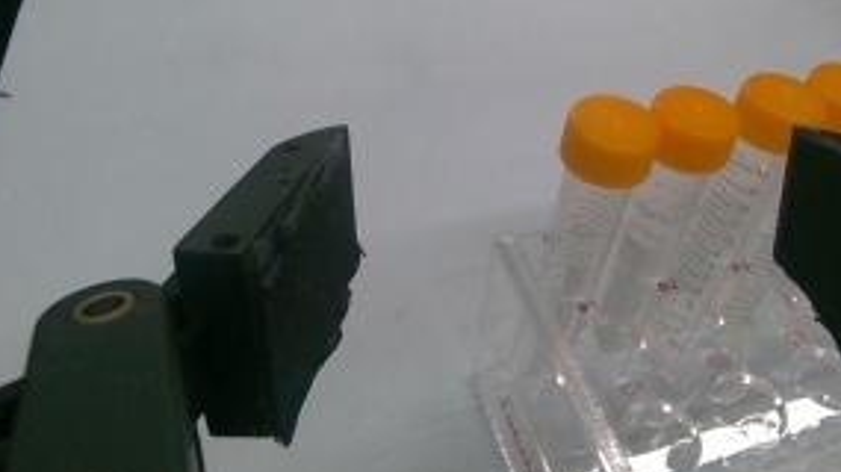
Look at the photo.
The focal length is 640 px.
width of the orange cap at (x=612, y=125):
2.0cm
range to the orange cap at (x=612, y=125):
13.8cm
